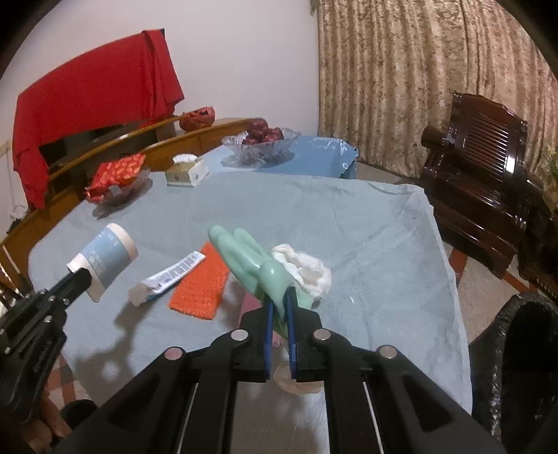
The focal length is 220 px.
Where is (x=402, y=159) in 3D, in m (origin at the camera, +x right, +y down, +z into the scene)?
(1.251, -0.800, 1.820)

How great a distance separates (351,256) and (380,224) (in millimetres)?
108

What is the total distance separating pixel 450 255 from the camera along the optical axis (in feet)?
3.132

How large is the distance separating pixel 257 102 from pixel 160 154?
118.8cm

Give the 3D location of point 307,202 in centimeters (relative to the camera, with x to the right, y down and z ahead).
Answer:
(5.9, -7.6, 44.5)

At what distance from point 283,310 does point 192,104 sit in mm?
1884

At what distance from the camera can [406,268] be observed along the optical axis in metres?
0.279

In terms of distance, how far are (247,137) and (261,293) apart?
2.291 feet

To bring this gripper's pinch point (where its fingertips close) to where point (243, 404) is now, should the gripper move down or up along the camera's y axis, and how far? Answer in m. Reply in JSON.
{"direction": "down", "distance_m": 0.126}

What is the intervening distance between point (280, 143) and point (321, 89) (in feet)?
7.067

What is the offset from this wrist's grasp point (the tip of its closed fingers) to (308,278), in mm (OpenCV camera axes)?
(29, 5, 87)

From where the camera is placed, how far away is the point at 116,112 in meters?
0.847

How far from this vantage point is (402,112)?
1560mm

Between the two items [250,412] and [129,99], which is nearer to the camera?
[250,412]

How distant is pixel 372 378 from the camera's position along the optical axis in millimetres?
60

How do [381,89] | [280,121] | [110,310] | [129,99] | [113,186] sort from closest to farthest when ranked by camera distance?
[110,310] → [113,186] → [129,99] → [381,89] → [280,121]

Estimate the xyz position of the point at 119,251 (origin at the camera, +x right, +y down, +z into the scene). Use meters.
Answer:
(-0.157, 0.014, 0.168)

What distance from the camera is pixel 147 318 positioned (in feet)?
0.798

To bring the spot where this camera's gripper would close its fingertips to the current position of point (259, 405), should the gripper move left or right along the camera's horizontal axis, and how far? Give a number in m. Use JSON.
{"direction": "left", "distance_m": 0.021}

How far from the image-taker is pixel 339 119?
84.26 inches

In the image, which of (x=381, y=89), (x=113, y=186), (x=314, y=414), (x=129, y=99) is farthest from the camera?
(x=381, y=89)

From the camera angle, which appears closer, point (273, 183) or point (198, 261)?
point (198, 261)

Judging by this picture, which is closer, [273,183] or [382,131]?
[273,183]

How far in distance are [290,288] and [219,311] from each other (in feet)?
0.567

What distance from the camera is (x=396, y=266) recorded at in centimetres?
28.5

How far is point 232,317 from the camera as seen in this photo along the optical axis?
0.810 feet

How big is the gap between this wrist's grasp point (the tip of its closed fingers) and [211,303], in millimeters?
157
